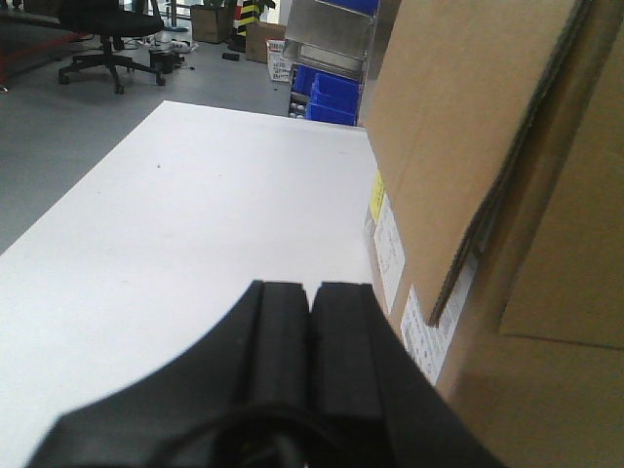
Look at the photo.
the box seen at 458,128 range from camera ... 22 cm
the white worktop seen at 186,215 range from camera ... 46 cm
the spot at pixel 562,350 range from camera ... 19 cm
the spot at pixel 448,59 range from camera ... 25 cm
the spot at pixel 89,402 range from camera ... 27 cm
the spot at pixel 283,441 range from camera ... 7 cm
